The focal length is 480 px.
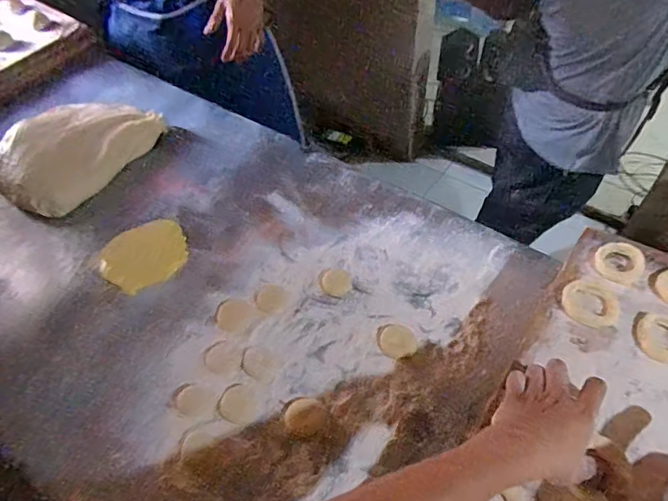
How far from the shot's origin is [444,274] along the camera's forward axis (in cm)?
71.2

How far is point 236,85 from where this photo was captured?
1.193 meters

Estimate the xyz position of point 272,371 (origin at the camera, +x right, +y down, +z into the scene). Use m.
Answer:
(-0.078, 0.160, 0.621)

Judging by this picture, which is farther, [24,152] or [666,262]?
[24,152]

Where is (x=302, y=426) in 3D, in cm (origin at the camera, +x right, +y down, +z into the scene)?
(-3.7, 21.6, 57.1)

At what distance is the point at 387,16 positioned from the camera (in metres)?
1.911

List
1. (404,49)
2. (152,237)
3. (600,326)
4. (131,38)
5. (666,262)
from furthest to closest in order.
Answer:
(404,49) → (131,38) → (152,237) → (666,262) → (600,326)

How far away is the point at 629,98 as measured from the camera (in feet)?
2.926

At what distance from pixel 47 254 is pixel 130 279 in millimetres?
148

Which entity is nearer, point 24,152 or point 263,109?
point 24,152

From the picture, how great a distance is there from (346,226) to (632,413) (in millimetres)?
479

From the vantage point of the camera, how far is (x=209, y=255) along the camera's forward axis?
77.2cm

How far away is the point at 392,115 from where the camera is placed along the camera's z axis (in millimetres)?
2212

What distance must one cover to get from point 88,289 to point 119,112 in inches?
14.70

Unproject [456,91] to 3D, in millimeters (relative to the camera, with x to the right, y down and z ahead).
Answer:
(558, -704, 2218)

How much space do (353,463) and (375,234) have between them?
35.9 centimetres

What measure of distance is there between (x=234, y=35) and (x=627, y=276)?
900mm

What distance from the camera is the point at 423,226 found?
768 millimetres

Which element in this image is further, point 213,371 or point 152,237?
point 152,237

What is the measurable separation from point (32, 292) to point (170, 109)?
1.501ft

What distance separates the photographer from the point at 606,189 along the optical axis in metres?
2.065

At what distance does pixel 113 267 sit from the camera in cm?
75.9

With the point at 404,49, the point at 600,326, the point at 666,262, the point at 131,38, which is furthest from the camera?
the point at 404,49
